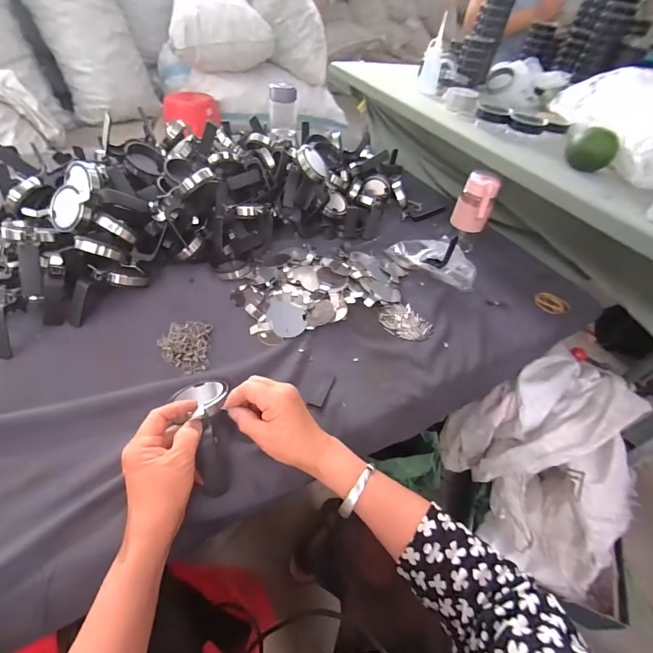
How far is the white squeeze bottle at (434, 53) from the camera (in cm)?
82.0
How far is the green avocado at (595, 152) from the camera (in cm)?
57.2
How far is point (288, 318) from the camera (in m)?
0.523
